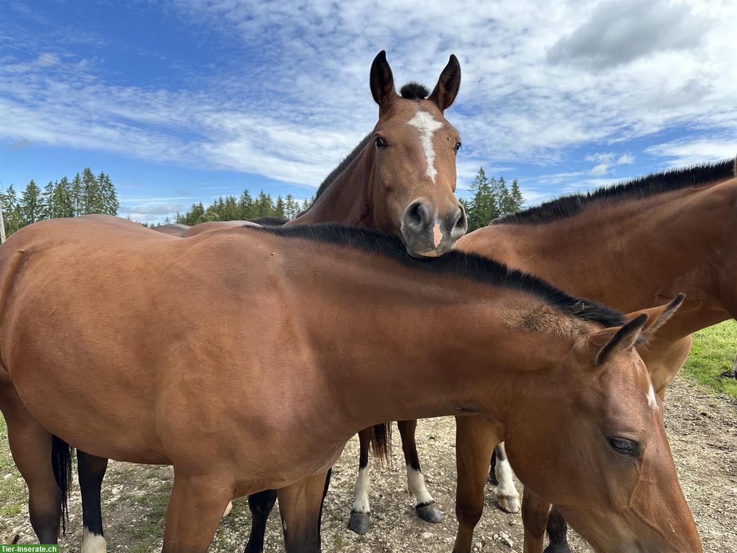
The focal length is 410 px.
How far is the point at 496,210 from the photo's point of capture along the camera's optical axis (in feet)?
163

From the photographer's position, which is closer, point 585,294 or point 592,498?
point 592,498

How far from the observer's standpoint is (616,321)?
155 centimetres

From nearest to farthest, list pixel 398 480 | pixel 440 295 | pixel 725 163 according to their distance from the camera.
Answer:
pixel 440 295 < pixel 725 163 < pixel 398 480

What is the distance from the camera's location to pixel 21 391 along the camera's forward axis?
2.29 meters

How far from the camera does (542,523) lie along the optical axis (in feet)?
8.57

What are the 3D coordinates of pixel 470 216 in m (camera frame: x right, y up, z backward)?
(11.63, 6.85, -47.47)

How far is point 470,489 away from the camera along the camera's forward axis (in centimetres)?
262

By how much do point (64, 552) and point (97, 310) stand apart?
2.59m

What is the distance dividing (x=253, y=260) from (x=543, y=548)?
2.93 metres

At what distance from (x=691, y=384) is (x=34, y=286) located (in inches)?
343

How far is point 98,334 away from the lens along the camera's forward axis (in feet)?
6.56

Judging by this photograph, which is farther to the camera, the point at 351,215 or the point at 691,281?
the point at 351,215

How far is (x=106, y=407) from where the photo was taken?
1984mm

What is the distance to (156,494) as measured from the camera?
4055 mm

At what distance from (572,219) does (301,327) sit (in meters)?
1.94

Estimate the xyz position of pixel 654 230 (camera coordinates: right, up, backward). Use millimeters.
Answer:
(1673, 271, -2428)

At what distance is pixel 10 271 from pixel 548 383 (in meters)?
3.13

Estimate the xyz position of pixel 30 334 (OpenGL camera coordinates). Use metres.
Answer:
(-1.81, -0.31, -2.22)

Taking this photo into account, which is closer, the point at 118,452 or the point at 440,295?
the point at 440,295

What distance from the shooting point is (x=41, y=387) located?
2.18m

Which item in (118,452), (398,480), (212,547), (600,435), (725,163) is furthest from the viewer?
(398,480)

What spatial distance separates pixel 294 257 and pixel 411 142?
3.41 feet
